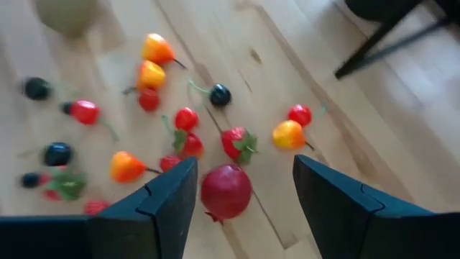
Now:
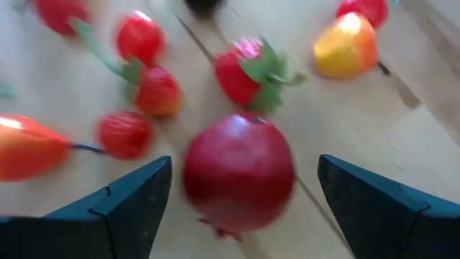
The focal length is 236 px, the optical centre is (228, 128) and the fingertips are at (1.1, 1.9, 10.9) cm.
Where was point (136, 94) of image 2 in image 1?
[181, 147]
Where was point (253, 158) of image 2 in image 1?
[232, 185]
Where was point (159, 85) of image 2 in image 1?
[193, 144]
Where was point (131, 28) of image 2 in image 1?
[182, 115]
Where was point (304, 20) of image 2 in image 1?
[271, 115]
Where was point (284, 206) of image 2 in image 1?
[245, 207]
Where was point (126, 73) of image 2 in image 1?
[177, 137]
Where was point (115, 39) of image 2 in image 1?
[174, 119]
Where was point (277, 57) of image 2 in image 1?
[250, 140]
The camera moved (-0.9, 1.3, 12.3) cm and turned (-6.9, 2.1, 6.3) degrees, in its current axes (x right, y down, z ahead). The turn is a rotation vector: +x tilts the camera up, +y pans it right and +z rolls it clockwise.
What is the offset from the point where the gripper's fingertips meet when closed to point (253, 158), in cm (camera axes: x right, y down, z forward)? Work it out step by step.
In image 1: (232, 185)
Lens distortion: small
Without the rotation = (232, 185) rotated by (6.9, -2.1, -6.3) degrees = (228, 155)
Shift in x = 228 - 253 = -25 px
Pixels from centre = 228 - 228 = 0 px
Depth = (focal length × move right - pixels from centre × move ahead) / shift = (236 × (-0.9) - 0 × 12.3) / (-25) = (-212.4 - 0) / (-25) = -212.4 / (-25) = 8.5 cm
Right of the camera = (x - centre x) × depth / focal length = (253 - 228) × 8.5 / 236 = 0.9 cm
Down from the camera = (y - centre y) × depth / focal length = (158 - 128) × 8.5 / 236 = 1.1 cm
Offset = (right, down, depth) - fingertips = (0.9, 1.1, 8.5) - (1.1, 1.9, 10.9) = (-0.2, -0.8, -2.4) cm
If I closed now, would that point be between the fingertips? maybe
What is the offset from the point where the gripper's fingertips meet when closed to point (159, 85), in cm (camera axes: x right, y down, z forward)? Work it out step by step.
In image 1: (193, 144)
Lens distortion: small
Without the rotation = (193, 144) rotated by (6.9, -2.1, -6.3) degrees = (185, 120)
Shift in y = 120 - 85 = 35 px
Pixels from centre = 120 - 128 = -8 px
Depth = (focal length × move down - pixels from centre × move ahead) / shift = (236 × 1.3 - (-8) × 12.3) / 35 = (306.8 - (-98.4)) / 35 = 405.2 / 35 = 11.6 cm
Right of the camera = (x - centre x) × depth / focal length = (159 - 228) × 11.6 / 236 = -3.4 cm
Down from the camera = (y - centre y) × depth / focal length = (85 - 128) × 11.6 / 236 = -2.1 cm
Offset = (right, down, depth) - fingertips = (-3.4, -2.1, 11.6) - (1.1, 1.9, 10.9) = (-4.5, -4.0, 0.7) cm
If I closed now, would that point be between the fingertips? no
